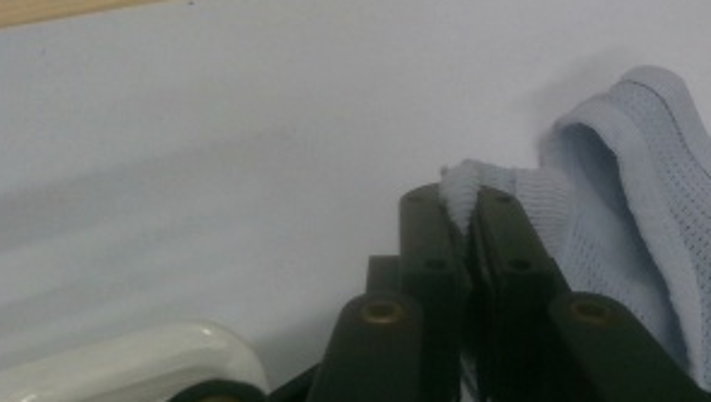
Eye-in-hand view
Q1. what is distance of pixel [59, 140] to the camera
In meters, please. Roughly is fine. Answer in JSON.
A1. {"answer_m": 0.20}

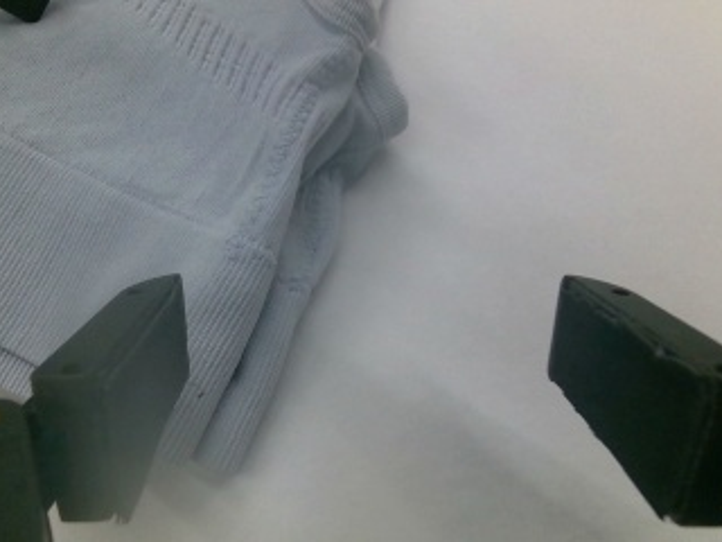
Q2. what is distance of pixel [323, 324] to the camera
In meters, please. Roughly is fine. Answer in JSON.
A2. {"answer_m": 0.15}

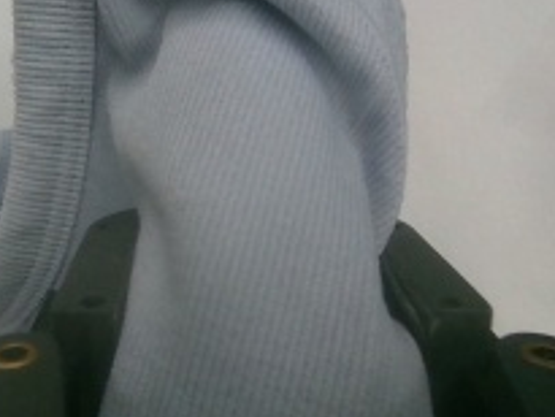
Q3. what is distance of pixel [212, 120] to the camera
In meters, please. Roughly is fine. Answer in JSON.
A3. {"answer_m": 0.09}

